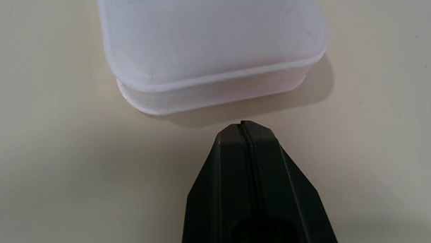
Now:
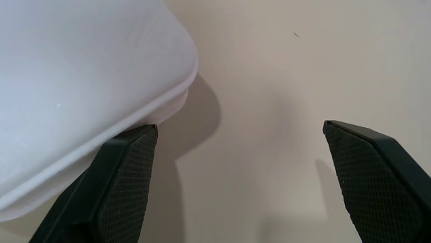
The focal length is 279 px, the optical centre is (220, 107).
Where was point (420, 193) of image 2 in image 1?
on the gripper
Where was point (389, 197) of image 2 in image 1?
on the gripper
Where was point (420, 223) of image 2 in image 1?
on the gripper
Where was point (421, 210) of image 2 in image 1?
on the gripper
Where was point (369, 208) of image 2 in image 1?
on the gripper
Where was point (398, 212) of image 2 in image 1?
on the gripper
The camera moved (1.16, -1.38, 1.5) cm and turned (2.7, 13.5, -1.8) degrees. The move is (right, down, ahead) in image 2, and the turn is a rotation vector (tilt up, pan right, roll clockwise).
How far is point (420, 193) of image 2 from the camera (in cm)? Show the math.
Match in image 1: it moves with the camera, so can't triangulate
Depth by eye ≈ 5.9 cm
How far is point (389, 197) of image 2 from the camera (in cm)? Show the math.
Match in image 1: it moves with the camera, so can't triangulate
Depth by eye ≈ 6.7 cm
